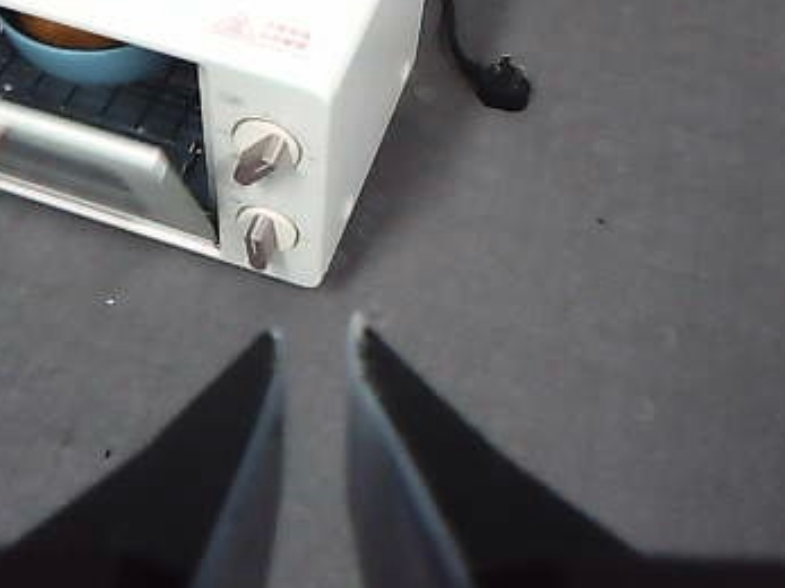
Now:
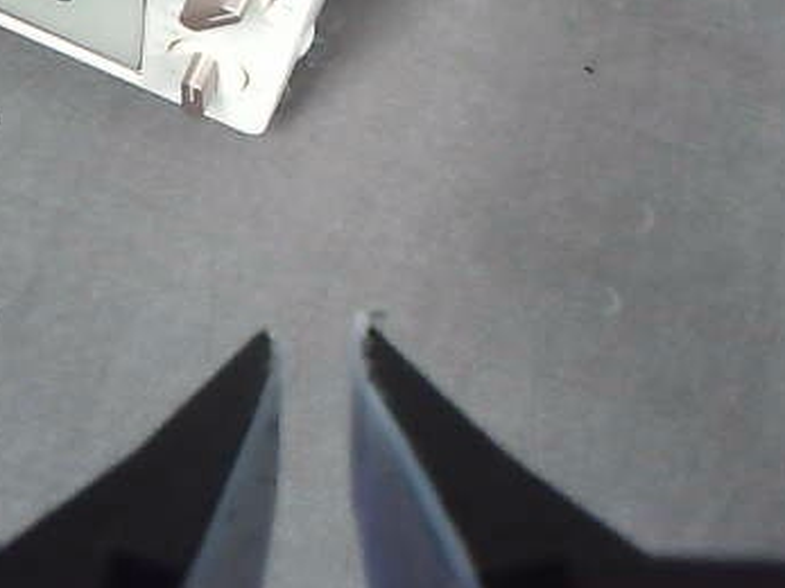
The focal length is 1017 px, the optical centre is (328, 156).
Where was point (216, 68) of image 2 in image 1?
[272, 226]
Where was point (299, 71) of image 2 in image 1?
[348, 238]
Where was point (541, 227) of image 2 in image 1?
[573, 351]
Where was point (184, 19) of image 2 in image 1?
[237, 177]
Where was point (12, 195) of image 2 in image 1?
[125, 357]
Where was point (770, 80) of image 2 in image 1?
[768, 216]
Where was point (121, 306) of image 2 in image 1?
hidden
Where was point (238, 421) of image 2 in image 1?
on the gripper
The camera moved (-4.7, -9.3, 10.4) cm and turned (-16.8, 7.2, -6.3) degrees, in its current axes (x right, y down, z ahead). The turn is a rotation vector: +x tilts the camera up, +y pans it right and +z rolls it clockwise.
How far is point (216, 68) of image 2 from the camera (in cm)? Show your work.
Same point in image 1: (272, 226)
Lens distortion: small
Without the rotation = (272, 226) rotated by (16.8, -7.2, 6.3) degrees = (148, -92)
Parallax in y = -92 - 68 = -160 px
Pixels from centre = -92 - 156 = -248 px
Depth = (focal length * move down - pixels from centre * move ahead) / parallax = (1017 * (-9.3) - (-248) * 10.4) / (-160) = (-9458.1 - (-2579.2)) / (-160) = -6878.9 / (-160) = 43.0 cm
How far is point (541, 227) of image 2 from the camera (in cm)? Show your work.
Same point in image 1: (573, 351)
Lens distortion: small
Without the rotation = (573, 351) rotated by (16.8, -7.2, 6.3) degrees = (432, 67)
Parallax in y = 67 - 227 = -160 px
Pixels from centre = 67 - 156 = -89 px
Depth = (focal length * move down - pixels from centre * move ahead) / parallax = (1017 * (-9.3) - (-89) * 10.4) / (-160) = (-9458.1 - (-925.6)) / (-160) = -8532.5 / (-160) = 53.3 cm
